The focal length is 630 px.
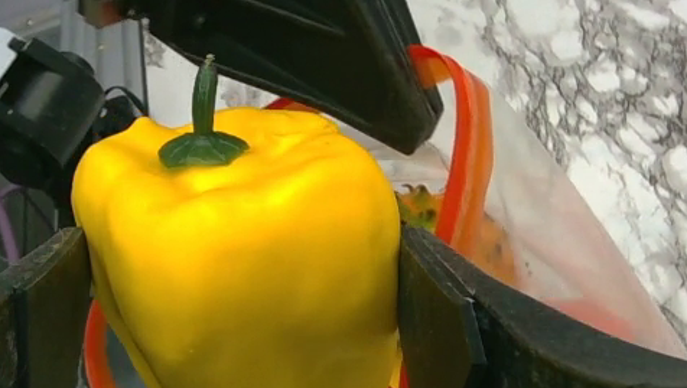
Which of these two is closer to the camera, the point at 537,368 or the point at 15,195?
the point at 537,368

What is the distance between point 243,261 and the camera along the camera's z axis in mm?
114

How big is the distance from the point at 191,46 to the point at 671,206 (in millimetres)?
351

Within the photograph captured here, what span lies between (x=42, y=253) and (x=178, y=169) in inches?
1.23

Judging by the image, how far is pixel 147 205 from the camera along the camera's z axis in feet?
0.379

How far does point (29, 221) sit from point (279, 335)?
0.461 metres

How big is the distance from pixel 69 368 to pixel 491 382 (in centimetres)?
8.1

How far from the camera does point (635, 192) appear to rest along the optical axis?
0.429 m

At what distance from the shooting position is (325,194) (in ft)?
0.406

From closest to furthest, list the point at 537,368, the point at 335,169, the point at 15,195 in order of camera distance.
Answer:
the point at 537,368 → the point at 335,169 → the point at 15,195

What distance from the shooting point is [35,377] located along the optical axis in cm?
10.1

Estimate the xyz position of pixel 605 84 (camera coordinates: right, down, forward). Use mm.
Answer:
(191, -81, 478)

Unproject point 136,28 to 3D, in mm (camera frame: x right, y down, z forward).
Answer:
(-215, -172, 622)

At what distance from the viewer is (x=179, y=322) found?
0.112m

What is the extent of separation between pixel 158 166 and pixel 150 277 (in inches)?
1.06

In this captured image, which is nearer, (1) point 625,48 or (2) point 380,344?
(2) point 380,344

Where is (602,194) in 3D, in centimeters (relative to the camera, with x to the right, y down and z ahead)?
(16.9, -0.1, 43.3)

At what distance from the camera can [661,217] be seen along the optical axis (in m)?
0.417

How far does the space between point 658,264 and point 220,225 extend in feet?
1.178

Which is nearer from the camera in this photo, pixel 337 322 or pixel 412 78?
pixel 337 322

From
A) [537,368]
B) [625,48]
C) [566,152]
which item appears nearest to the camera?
[537,368]

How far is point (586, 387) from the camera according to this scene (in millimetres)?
64

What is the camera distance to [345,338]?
0.433 ft
